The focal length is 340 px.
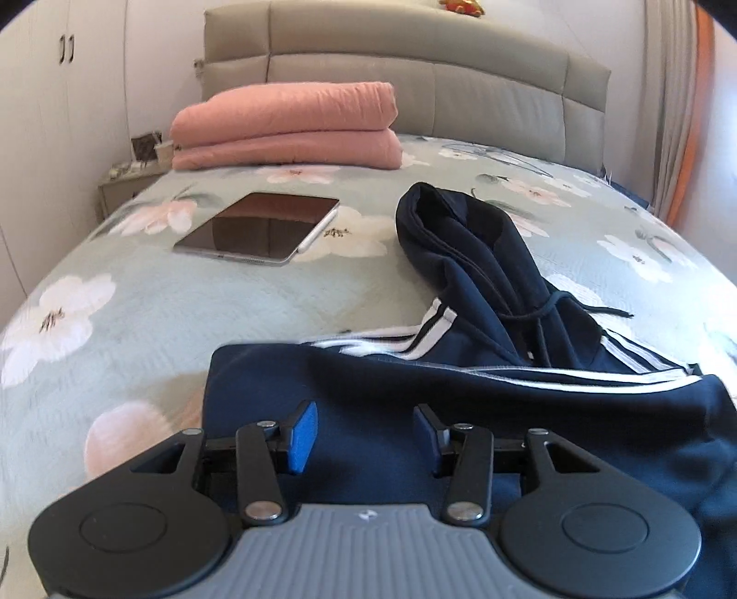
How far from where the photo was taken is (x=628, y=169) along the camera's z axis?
1.541m

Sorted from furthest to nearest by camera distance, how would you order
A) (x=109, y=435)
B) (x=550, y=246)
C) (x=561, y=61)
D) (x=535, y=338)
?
(x=561, y=61) > (x=550, y=246) > (x=535, y=338) > (x=109, y=435)

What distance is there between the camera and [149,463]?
7.1 centimetres

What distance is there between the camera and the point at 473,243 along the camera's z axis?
1.205ft

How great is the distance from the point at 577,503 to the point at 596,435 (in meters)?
0.169

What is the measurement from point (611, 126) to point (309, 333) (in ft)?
7.011

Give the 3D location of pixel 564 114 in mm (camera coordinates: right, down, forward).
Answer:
(917, -995, 1232)

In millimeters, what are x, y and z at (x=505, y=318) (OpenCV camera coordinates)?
(123, -4, 304)

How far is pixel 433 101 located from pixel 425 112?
0.061 meters

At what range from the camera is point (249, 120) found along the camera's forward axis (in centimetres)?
70.3

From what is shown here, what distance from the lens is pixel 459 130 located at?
124.0 centimetres

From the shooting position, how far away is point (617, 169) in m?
1.546

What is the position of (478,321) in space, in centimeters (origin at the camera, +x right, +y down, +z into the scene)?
(8.7, -0.1, 27.5)

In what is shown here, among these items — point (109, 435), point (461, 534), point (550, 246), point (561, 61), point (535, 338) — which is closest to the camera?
point (461, 534)

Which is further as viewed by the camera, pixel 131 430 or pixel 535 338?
pixel 535 338

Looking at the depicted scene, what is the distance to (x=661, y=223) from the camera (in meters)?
0.895

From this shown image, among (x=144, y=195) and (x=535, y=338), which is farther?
(x=144, y=195)

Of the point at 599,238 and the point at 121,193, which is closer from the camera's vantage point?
the point at 599,238

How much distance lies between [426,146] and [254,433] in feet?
4.031

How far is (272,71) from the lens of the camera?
105.0 centimetres

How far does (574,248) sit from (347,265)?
419mm

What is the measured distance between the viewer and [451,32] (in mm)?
1016

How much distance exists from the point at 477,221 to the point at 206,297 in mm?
346
